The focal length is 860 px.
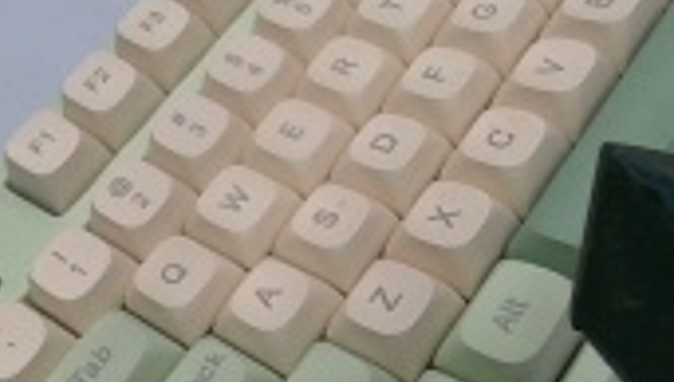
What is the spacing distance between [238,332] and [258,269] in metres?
0.013

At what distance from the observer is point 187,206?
0.168 metres

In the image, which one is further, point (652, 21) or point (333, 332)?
point (652, 21)

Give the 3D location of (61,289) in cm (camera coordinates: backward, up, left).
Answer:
(-15.6, -1.9, 5.2)

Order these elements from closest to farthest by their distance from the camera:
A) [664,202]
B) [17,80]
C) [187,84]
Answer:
[664,202]
[187,84]
[17,80]

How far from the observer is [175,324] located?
0.497ft

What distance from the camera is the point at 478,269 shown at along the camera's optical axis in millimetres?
149

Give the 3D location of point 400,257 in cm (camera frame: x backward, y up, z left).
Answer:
(-15.2, -1.2, -1.1)

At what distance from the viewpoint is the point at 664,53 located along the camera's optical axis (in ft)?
0.543

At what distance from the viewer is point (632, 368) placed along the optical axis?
98 mm

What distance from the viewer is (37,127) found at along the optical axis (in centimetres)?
17.9

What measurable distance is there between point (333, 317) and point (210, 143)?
46mm

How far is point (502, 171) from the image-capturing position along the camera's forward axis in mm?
155

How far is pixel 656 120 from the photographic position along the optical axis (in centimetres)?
15.7

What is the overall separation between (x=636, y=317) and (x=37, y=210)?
0.417 feet

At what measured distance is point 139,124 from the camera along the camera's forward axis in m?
0.186

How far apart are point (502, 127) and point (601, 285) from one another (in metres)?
0.062

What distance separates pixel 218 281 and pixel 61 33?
0.478 feet

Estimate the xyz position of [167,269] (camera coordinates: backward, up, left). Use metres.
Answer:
(-0.157, -0.015, 0.032)

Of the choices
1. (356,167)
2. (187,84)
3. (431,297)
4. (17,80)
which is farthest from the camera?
(17,80)

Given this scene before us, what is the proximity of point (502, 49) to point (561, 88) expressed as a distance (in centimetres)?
1.8

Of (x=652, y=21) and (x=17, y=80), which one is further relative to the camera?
(x=17, y=80)
